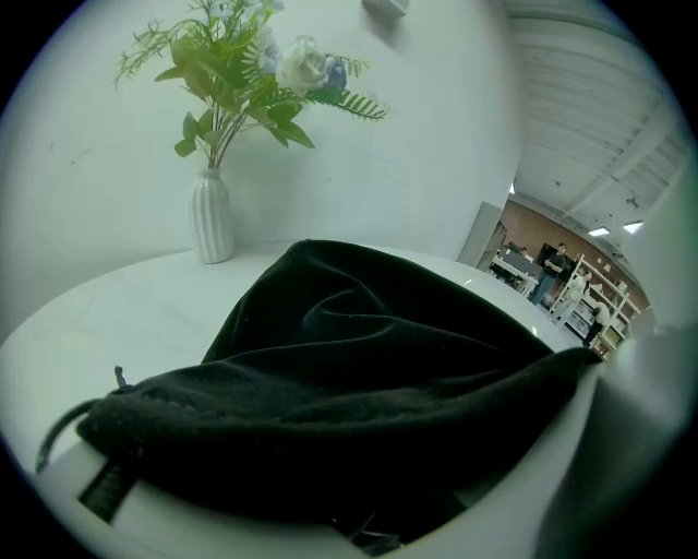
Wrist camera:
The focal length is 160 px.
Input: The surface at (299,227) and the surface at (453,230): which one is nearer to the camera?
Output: surface at (299,227)
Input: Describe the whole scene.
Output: A dark, soft cloth bag with a cord lies across a round white table, and a ribbed white vase holding pale flowers and green leaves stands behind it against a white wall. To the right, the room opens up to show a few people near white shelves under ceiling lights. The view is curved by a wide-angle lens, with dark corners around the edges.
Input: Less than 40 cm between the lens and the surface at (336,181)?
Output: yes
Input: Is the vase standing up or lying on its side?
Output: The vase is standing upright.
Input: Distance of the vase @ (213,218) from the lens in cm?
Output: 17.1
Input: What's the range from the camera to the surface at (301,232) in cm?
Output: 32.2
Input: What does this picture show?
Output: A black, velvety drawstring bag lies on a white table in front of a white vase of flowers, with people and shelves in the background.
